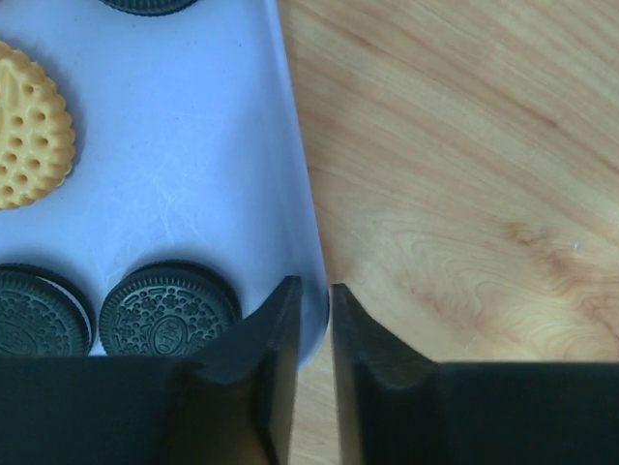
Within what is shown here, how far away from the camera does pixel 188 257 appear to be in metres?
0.14

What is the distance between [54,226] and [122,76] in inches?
2.09

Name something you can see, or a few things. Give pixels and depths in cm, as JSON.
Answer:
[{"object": "lilac plate", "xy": [187, 174], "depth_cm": 13.3}, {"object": "bench", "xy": [496, 194], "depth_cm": 14.8}]

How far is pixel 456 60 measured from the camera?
0.433 ft

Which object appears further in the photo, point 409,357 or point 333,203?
point 333,203

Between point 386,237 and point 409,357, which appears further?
point 386,237

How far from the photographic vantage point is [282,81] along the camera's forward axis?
12.5 centimetres

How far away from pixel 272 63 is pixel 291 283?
6.8 centimetres

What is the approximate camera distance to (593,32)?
0.13 metres

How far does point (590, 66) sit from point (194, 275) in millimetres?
147

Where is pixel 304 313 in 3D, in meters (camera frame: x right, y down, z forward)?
(-0.002, 0.030, 0.152)

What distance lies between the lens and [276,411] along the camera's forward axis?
0.08 meters

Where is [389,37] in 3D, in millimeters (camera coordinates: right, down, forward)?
(25, -60, 128)

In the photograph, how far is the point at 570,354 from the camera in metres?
0.17

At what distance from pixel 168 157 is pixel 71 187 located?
32mm

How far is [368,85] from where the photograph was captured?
13.2cm

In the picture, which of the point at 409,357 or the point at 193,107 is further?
the point at 193,107

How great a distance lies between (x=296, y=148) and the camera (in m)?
0.13
